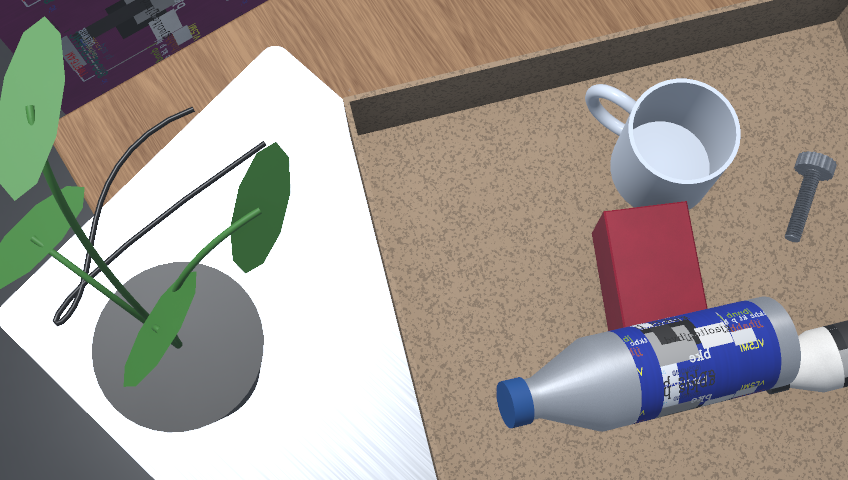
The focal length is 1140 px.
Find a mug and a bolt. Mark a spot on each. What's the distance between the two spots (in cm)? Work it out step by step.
Mug: pixel (668, 140), depth ≈ 87.4 cm
Bolt: pixel (812, 175), depth ≈ 85.1 cm
Difference in the image plane ≈ 10.7 cm
Depth difference = 87.4 - 85.1 = 2.3 cm
Total distance = √(difference in the image plane² + depth difference²) = √(10.7² + 2.3²) = 10.9 cm
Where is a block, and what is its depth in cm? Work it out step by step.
Pixel: (647, 264)
Edges: (598, 272), (696, 253)
Span in the image = √((696 - 598)² + (272 - 253)²) = 100 px
Real span ≈ 7.4 cm
Distance from the camera = focal length × real span / span in the image = 1140 × 7.4 / 100 = 84.4 cm
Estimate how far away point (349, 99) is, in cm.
81.0
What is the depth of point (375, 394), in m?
0.832
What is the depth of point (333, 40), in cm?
90.6
